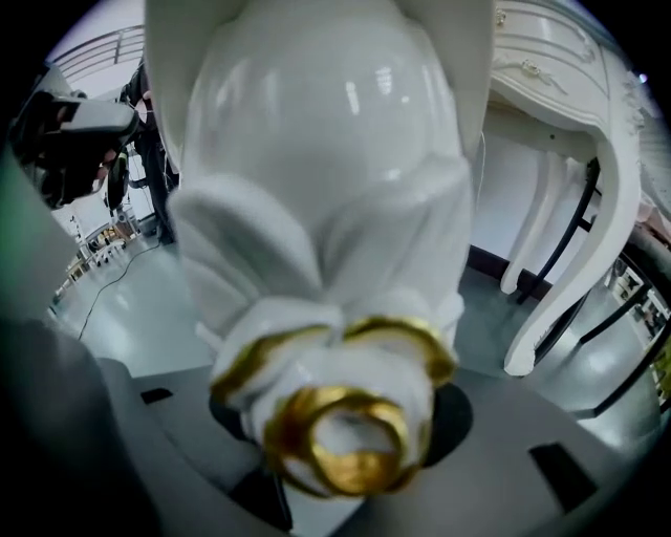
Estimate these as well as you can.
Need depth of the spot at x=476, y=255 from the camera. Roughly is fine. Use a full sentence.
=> The z-distance from the camera to the spot at x=476, y=255 is 57 centimeters.
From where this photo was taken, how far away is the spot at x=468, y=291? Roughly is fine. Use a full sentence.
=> Measured from the camera, the spot at x=468, y=291 is 55 centimeters away.
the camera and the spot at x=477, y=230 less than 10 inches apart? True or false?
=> false
